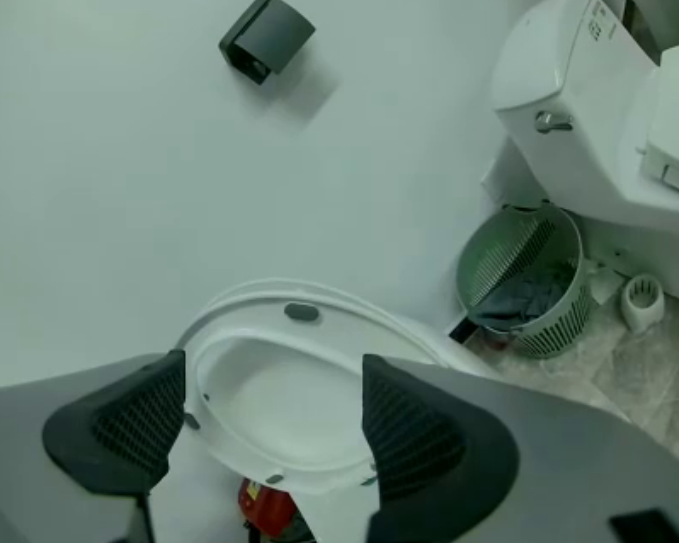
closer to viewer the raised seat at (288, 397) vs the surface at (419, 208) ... The raised seat at (288, 397)
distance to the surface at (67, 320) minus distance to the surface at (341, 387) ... 16.8 centimeters
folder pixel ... No folder in view
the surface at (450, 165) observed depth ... 66.6 centimeters
